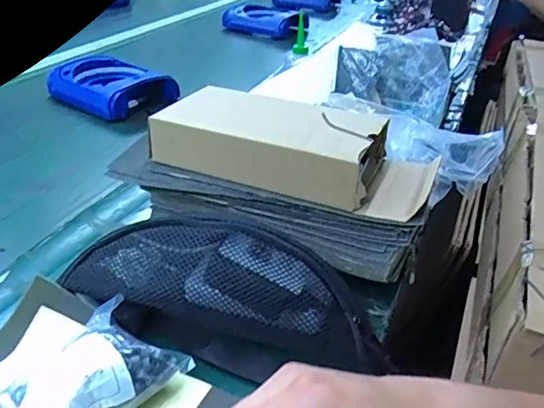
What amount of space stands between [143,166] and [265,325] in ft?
0.74

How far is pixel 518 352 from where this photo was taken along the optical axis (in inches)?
18.12

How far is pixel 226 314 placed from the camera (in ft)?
1.46

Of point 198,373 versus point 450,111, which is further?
point 450,111

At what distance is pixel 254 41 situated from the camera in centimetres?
135.6

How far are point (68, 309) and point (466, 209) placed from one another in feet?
2.08

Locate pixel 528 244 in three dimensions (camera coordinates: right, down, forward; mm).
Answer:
(282, 44, 549)

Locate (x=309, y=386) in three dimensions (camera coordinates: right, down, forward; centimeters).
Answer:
(1.6, 7.8, 21.4)

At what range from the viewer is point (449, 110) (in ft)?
2.98

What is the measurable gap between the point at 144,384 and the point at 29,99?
735 millimetres

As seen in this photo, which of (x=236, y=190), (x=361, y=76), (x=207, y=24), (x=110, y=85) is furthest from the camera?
(x=207, y=24)

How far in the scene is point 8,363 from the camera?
0.42 metres

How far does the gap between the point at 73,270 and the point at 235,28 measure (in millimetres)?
1067

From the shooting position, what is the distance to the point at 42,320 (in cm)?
45.2

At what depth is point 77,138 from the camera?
0.80 meters

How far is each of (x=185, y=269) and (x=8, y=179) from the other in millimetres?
389

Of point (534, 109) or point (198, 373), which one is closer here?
point (198, 373)

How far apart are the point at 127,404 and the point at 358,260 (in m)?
0.24

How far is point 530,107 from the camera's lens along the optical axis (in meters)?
0.91

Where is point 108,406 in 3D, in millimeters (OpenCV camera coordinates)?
(-119, 147, 364)

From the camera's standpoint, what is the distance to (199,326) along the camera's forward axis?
0.45 m

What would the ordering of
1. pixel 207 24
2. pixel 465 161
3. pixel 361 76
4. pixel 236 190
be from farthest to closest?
1. pixel 207 24
2. pixel 361 76
3. pixel 465 161
4. pixel 236 190

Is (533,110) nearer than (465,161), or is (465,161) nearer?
(465,161)
